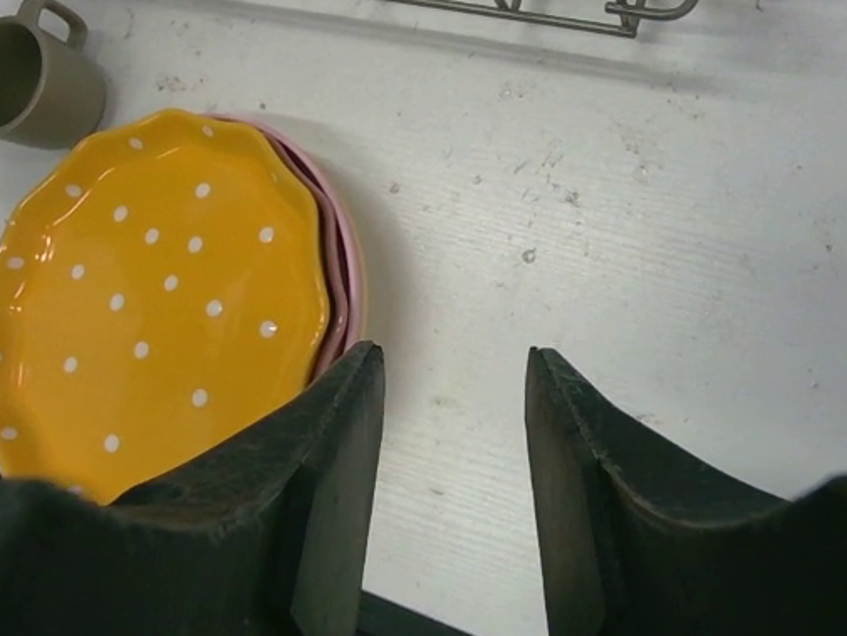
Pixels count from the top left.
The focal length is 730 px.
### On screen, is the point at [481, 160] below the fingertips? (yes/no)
No.

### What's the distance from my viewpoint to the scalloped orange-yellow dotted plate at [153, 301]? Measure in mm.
It's 347 mm away.

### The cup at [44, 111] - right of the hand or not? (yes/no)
no

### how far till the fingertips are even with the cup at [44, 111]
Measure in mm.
About 231 mm.

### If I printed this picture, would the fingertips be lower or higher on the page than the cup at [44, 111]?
In the picture, the fingertips appear lower than the cup at [44, 111].

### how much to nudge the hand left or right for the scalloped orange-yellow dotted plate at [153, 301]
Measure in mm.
Something like 146 mm left.

